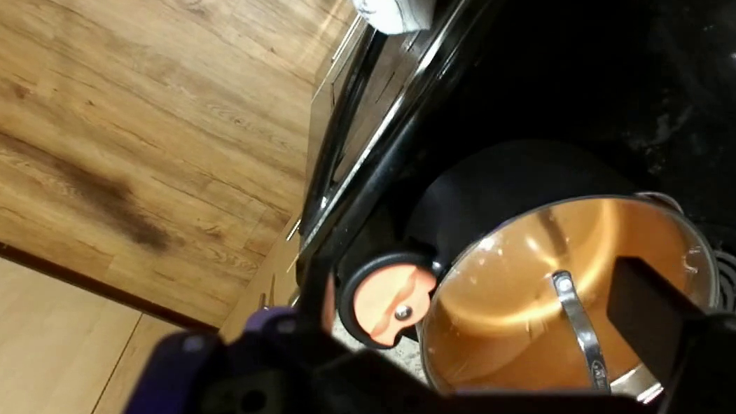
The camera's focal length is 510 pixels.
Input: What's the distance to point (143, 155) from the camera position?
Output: 141.0 centimeters
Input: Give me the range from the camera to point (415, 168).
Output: 47.3 centimeters
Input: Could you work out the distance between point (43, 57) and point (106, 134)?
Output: 22.7 centimeters
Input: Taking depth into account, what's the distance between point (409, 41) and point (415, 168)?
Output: 13.3 centimeters
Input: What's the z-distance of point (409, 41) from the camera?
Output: 51.0 centimeters
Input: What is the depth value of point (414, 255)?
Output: 33.4 centimeters
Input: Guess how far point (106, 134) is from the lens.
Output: 137.7 centimeters
